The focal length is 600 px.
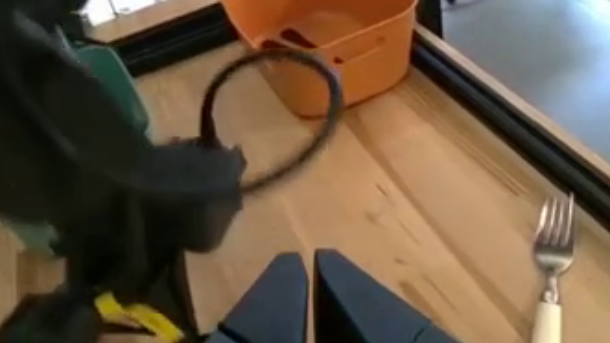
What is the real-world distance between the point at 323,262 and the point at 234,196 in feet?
0.68

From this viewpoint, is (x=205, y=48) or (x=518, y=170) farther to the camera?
(x=205, y=48)

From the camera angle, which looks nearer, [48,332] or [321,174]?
[48,332]

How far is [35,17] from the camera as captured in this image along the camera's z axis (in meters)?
0.24

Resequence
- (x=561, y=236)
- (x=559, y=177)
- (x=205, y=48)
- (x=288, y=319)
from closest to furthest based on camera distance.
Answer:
(x=288, y=319)
(x=561, y=236)
(x=559, y=177)
(x=205, y=48)

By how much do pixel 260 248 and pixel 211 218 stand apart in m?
0.17

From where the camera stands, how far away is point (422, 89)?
0.57 meters

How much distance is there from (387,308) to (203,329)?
0.35 m

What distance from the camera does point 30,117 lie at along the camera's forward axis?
0.679ft

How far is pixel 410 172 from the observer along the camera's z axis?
19.22 inches

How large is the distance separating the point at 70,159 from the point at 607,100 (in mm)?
1886

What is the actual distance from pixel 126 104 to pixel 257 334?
0.52 meters

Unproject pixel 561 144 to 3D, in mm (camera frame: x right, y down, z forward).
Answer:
(188, -20, 459)

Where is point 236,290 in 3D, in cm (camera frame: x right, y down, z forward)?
(-4.9, 8.5, 42.5)

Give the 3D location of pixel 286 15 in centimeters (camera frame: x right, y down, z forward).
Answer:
(-2.2, -17.7, 68.3)

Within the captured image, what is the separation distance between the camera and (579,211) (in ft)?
1.41

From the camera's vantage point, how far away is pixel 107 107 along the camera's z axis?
0.722ft

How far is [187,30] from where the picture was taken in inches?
28.06

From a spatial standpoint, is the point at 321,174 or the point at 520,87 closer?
the point at 321,174

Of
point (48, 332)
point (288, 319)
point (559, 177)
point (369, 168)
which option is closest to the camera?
point (288, 319)

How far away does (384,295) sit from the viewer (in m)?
0.09

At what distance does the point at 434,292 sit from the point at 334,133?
0.19 metres

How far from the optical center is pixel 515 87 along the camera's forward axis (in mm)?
1944
